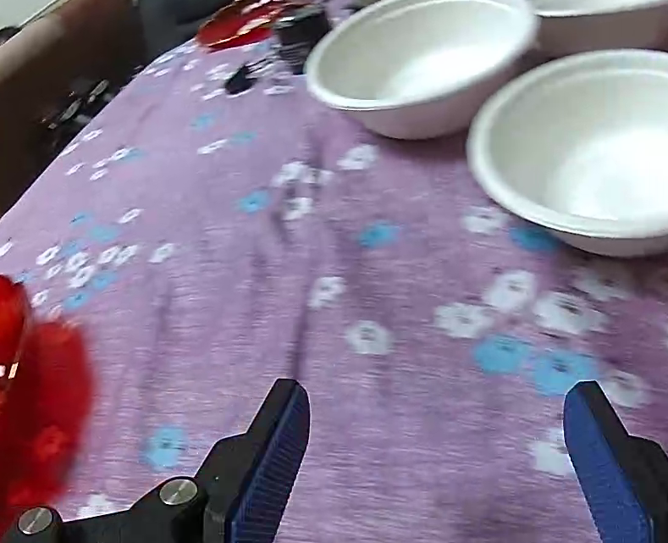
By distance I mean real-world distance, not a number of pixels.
Quick check: how far is the point at [13, 141] from the point at [358, 441]? No need to be exact. Tell me briefly. Somewhere around 1538 mm.
I need the depth offset of the point at [38, 412] relative to the point at [498, 388], please. No need to be exact. Answer in a sentence. The gap is 95 mm.
What distance is the point at [495, 15] from the camera at? No need to be exact. Answer in a sentence. The camera is 315 mm from the point at [495, 15].
